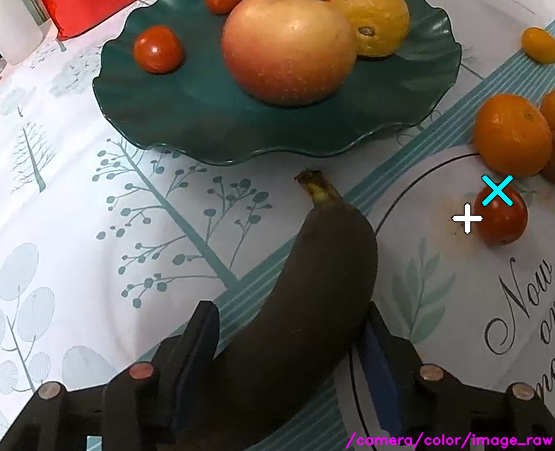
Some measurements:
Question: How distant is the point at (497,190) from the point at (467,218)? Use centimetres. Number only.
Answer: 2.3

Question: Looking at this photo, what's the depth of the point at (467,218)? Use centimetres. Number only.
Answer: 13.6

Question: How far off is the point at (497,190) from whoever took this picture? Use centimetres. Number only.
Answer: 11.8

